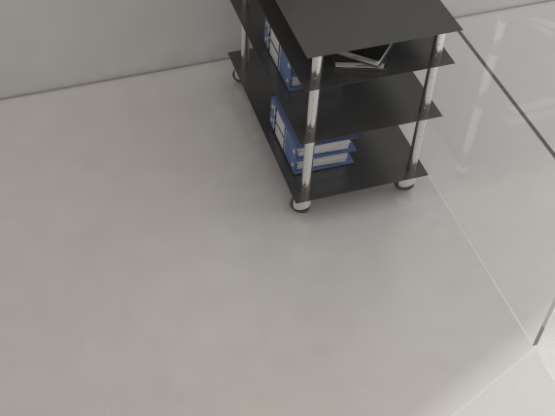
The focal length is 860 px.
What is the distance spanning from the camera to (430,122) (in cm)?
357

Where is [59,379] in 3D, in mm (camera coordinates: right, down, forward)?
(-755, 594, 2976)

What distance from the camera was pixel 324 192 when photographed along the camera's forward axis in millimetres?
3427

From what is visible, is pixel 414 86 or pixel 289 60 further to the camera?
pixel 414 86

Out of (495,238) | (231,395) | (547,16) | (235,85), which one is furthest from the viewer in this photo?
(235,85)

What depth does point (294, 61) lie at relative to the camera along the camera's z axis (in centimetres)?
306

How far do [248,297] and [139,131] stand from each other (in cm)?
102

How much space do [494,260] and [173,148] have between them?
56.1 inches

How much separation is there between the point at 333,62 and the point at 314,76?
13cm

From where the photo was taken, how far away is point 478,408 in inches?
117

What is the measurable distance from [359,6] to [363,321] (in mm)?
1138

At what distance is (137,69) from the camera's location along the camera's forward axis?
13.3ft

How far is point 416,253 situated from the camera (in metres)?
3.41

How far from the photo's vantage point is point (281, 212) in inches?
139

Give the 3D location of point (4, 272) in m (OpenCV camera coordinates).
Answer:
(-1.05, 0.25, 3.27)

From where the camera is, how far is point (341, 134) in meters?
3.18

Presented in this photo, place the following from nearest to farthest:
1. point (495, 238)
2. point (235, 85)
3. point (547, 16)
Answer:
1. point (547, 16)
2. point (495, 238)
3. point (235, 85)

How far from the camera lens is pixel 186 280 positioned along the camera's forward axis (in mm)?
3281

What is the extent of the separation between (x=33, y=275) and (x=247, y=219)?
869 millimetres

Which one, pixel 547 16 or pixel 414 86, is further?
pixel 414 86

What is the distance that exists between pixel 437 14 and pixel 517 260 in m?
0.92

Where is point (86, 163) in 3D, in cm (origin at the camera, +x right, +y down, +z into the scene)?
(-82, -19, 367)
